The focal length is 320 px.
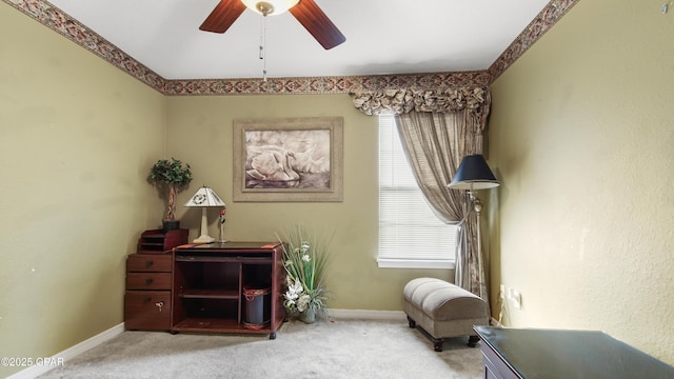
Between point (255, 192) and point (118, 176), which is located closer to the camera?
point (118, 176)

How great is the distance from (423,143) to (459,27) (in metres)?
1.18

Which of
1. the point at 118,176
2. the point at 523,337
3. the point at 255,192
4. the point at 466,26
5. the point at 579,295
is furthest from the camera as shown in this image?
the point at 255,192

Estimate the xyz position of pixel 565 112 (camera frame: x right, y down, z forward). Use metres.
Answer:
(1.51, -0.51, 2.11)

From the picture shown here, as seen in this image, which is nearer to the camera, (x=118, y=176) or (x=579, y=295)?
(x=579, y=295)

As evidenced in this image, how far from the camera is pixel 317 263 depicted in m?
3.50

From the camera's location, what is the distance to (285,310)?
339cm

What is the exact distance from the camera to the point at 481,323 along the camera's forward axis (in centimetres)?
270

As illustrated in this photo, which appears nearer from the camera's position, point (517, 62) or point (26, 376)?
point (26, 376)

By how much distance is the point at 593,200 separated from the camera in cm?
185

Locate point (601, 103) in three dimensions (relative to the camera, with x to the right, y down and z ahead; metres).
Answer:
(1.49, -0.48, 1.79)

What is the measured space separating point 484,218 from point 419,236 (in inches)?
27.6

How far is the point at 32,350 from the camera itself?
222 cm

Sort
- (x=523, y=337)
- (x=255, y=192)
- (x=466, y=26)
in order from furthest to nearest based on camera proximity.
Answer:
(x=255, y=192) > (x=466, y=26) > (x=523, y=337)

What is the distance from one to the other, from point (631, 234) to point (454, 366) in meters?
1.51

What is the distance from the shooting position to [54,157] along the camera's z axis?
7.88 feet

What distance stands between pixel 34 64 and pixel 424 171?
11.1ft

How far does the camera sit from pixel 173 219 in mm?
3490

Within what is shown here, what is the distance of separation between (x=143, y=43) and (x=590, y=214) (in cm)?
368

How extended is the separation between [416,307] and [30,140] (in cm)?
331

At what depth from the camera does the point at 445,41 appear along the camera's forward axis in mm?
2783

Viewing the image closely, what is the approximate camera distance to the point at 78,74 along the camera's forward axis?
261cm

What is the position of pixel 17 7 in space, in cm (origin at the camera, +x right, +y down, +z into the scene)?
(-217, -123, 216)
